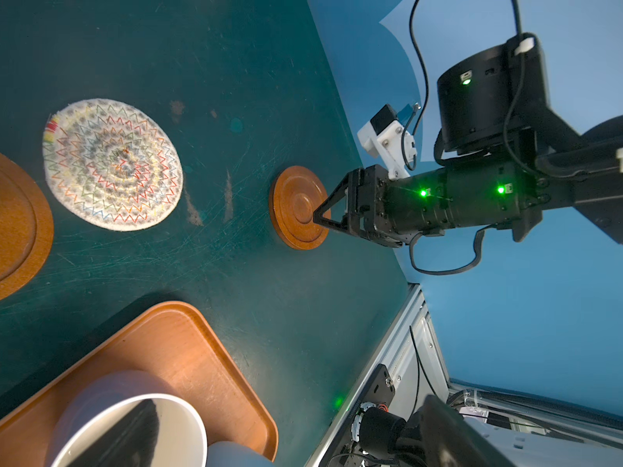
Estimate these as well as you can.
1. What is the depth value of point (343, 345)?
That's 16.0 in.
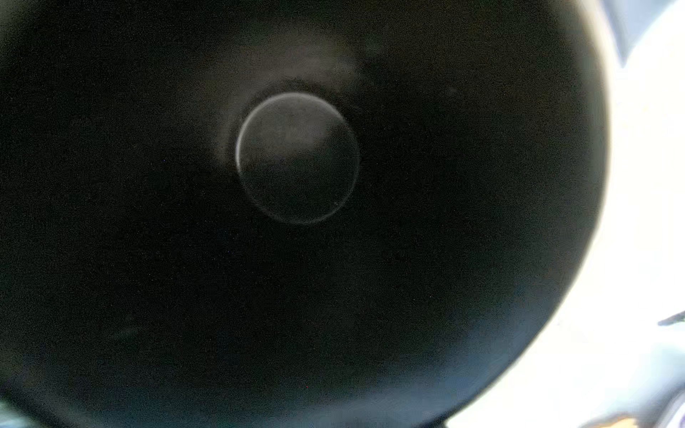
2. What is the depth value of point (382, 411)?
That's 2.8 in.
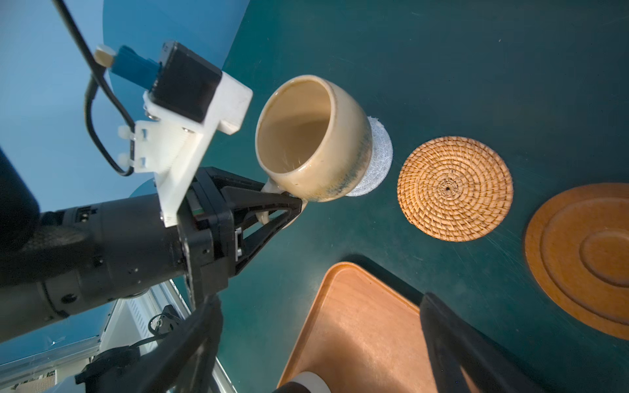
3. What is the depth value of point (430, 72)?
That's 10.8 in.
